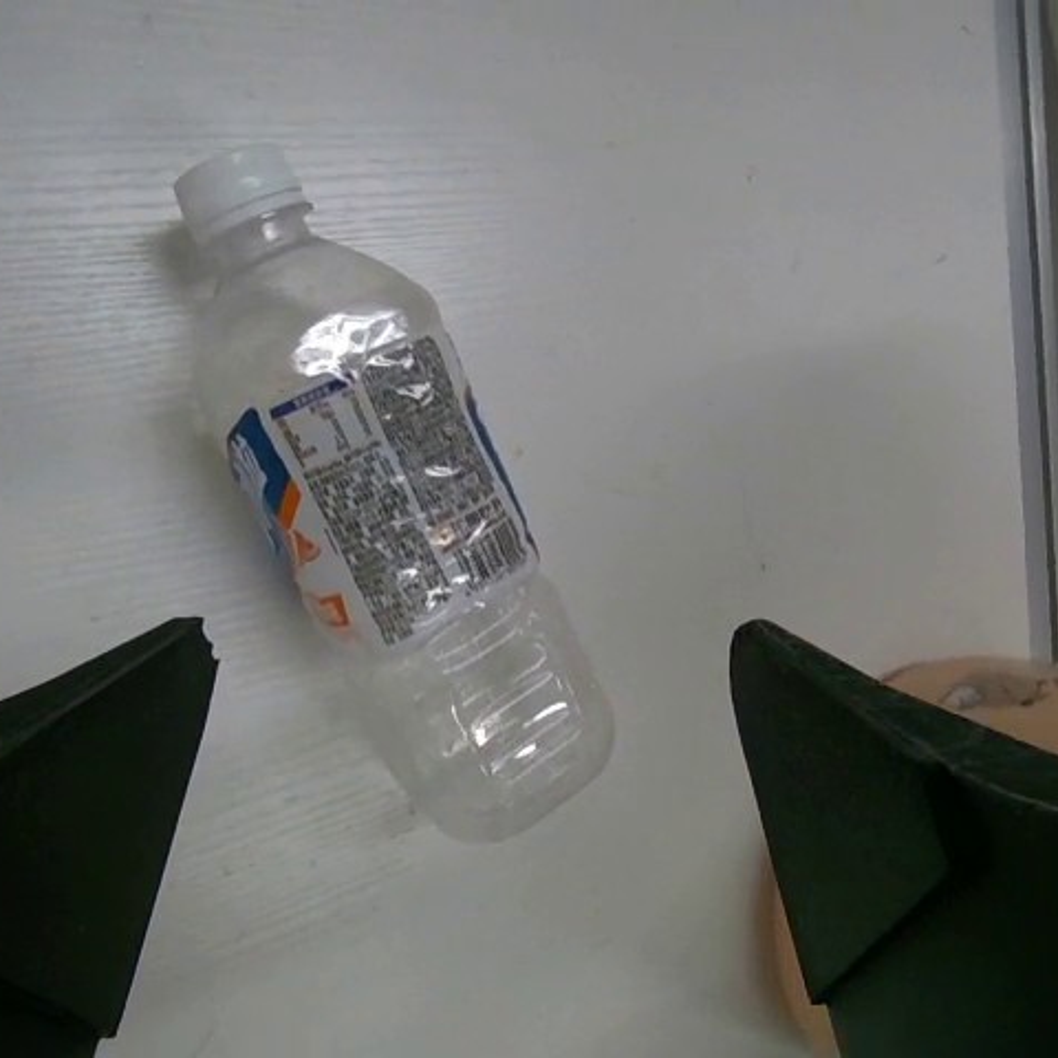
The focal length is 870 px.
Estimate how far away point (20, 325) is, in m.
0.230
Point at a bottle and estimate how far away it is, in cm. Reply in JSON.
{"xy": [336, 402], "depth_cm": 20.5}
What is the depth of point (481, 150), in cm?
28.6
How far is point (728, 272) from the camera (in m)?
0.336
